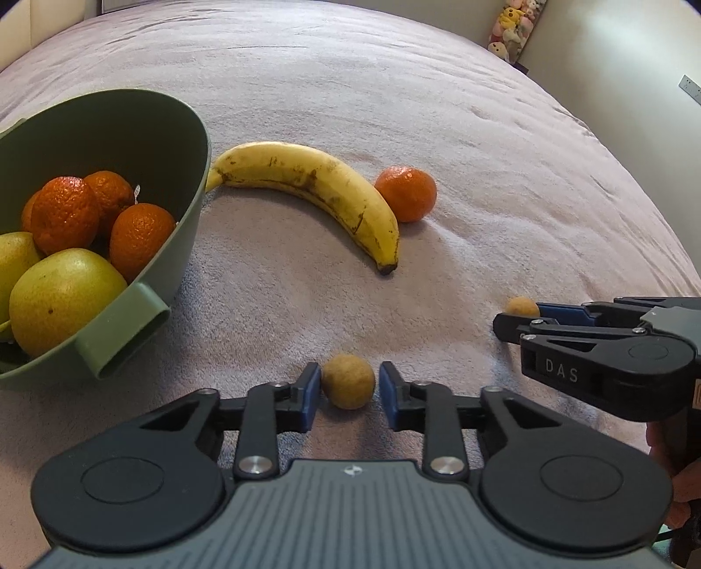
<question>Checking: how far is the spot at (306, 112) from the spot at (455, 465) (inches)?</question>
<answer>13.6 in</answer>
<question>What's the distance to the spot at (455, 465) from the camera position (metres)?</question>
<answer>0.061 m</answer>
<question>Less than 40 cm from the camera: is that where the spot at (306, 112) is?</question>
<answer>yes</answer>
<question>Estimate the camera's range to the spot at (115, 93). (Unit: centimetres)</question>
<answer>14.2 cm</answer>
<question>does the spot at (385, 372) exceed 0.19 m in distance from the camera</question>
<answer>no</answer>
